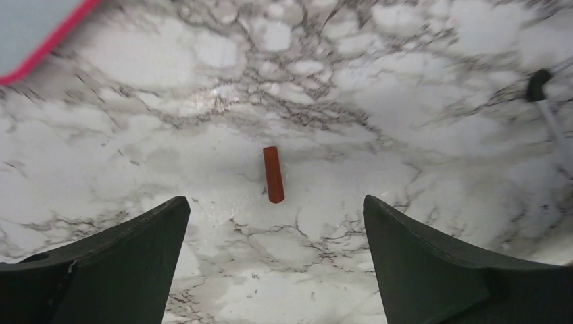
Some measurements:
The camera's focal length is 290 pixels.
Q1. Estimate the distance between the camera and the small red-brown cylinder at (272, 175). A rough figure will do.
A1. 221 millimeters

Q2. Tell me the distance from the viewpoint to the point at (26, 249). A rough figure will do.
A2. 234 millimeters

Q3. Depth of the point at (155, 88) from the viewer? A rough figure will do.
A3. 216 millimeters

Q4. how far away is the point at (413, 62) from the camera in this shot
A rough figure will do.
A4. 220 millimeters

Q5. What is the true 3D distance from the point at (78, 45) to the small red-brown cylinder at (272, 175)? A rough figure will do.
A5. 168 millimeters

